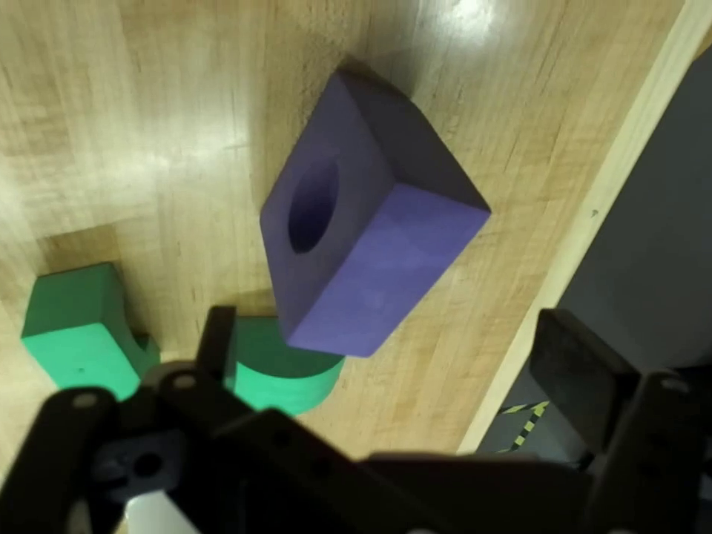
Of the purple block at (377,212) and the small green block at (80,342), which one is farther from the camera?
It's the small green block.
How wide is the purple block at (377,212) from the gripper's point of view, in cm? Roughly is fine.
9 centimetres
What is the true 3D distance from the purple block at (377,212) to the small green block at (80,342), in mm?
approx 146 millimetres
